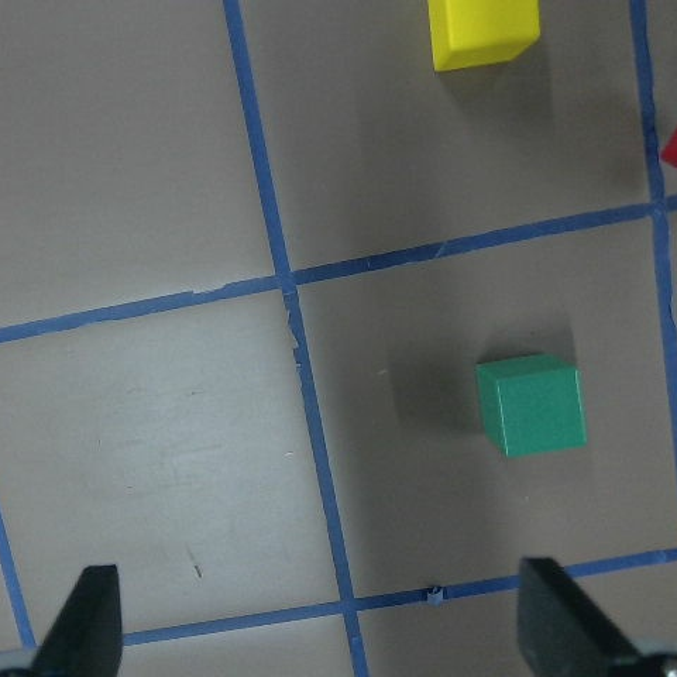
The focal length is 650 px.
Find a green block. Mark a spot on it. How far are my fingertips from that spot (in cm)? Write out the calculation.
Where the fingertips would meet: pixel (314, 575), depth ≈ 16.0 cm
Green block: pixel (531, 398), depth ≈ 39.0 cm
Ahead = object depth − fingertip depth = 39.0 − 16.0 = 23.0 cm
Right of the fingertips ≈ 14.7 cm
Down from the fingertips ≈ -2.3 cm
Distance = √(ahead² + right² + down²) = √(23.0² + 14.7² + (-2.3)²) = 27.4 cm
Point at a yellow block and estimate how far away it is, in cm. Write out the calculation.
Location: (474, 31)
Edges: (432, 35), (539, 35)
Span in the image = 539 − 432 = 107 px
Actual span ≈ 5.9 cm
Distance = focal length × actual span / span in the image = 650 × 5.9 / 107 = 35.8 cm
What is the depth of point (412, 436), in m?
0.45
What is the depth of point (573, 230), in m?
0.42
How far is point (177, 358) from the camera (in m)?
0.45
